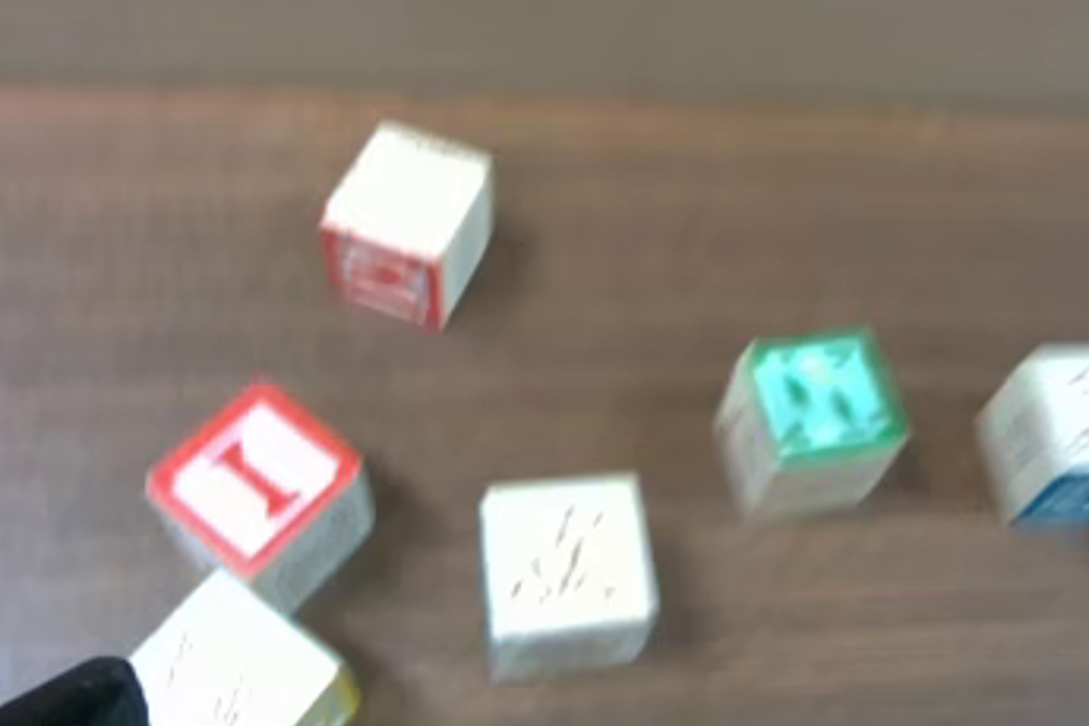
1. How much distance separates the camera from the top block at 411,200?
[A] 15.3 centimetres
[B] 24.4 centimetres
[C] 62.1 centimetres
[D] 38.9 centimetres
[B] 24.4 centimetres
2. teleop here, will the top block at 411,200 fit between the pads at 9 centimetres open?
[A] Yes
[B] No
[A] Yes
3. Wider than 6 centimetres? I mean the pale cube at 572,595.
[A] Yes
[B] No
[B] No
